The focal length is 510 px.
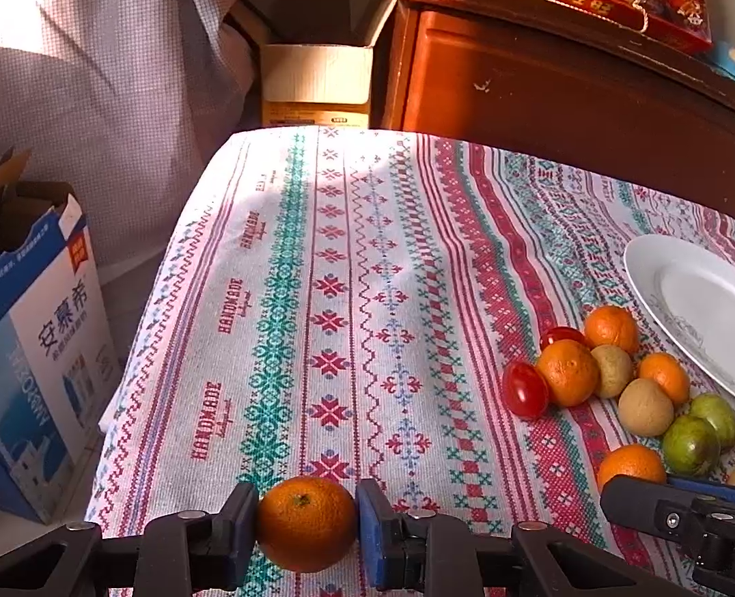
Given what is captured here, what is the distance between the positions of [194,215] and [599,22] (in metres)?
0.367

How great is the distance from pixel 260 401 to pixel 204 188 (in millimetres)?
198

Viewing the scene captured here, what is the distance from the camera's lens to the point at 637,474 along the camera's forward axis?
17.1 cm

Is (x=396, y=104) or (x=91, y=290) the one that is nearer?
(x=396, y=104)

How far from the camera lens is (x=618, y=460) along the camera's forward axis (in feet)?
0.584

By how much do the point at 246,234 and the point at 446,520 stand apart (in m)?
0.230

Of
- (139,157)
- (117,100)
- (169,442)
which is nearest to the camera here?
(169,442)

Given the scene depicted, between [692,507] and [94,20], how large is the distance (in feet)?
1.829

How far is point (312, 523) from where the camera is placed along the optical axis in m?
0.119

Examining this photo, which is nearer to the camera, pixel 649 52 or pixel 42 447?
pixel 649 52

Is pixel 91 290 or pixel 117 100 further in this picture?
pixel 91 290

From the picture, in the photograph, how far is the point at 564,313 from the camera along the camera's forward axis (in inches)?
11.21

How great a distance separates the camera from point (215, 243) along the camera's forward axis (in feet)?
0.922

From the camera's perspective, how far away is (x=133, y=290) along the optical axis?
566mm

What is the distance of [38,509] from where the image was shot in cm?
40.2

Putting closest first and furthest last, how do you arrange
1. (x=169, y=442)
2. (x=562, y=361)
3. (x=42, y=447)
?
(x=169, y=442), (x=562, y=361), (x=42, y=447)

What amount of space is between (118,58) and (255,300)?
13.71 inches

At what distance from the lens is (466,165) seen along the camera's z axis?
1.378ft

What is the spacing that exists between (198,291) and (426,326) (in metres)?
0.115

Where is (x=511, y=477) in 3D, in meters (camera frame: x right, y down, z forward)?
(0.060, 0.070, 0.193)

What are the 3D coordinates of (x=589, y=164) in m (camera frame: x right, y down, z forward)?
(0.219, -0.136, 0.460)

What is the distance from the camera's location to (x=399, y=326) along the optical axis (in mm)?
245

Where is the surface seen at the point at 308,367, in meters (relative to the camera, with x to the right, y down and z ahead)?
(-0.026, 0.030, 0.220)
